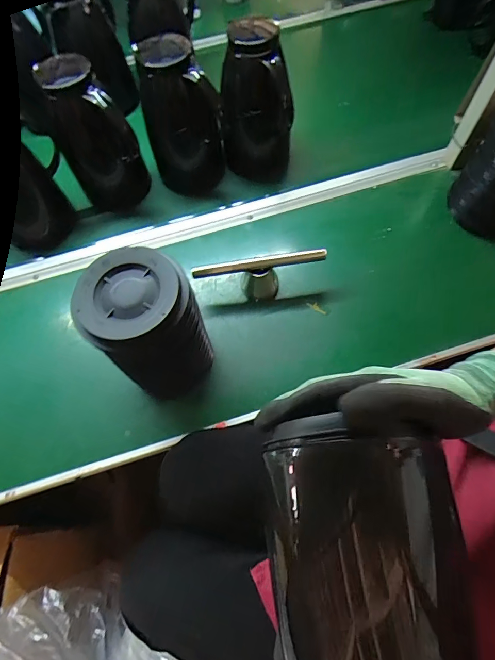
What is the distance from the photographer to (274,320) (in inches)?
22.38

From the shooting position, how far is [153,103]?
1.907 feet

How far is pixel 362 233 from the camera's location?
639mm

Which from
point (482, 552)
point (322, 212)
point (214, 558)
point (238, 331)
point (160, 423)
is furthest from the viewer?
point (322, 212)

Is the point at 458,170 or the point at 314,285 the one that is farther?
the point at 458,170

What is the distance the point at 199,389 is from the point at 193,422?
5.2 centimetres

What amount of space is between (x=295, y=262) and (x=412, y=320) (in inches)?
8.16

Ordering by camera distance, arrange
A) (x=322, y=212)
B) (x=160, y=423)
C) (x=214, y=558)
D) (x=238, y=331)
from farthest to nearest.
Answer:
(x=322, y=212)
(x=238, y=331)
(x=160, y=423)
(x=214, y=558)

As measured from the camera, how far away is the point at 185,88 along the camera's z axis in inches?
21.47

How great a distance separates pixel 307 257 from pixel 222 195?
0.835ft

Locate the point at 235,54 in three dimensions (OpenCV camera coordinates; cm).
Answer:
(-1.7, -41.2, 54.2)

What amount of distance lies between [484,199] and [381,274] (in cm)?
20.6

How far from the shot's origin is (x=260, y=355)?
549 millimetres

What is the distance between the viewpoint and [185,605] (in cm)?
38.9

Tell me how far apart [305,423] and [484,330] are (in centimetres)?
44.8

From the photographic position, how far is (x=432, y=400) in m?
0.224

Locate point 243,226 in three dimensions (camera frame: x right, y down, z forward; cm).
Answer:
(-0.8, -18.7, 64.9)

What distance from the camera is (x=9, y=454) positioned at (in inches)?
20.56

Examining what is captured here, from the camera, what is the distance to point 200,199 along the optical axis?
70.0 centimetres

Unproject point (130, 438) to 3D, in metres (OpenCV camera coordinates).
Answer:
(-0.164, 0.152, 0.505)

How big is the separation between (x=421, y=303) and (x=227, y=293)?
1.034ft

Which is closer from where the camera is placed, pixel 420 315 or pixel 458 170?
pixel 420 315

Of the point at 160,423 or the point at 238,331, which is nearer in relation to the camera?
the point at 160,423
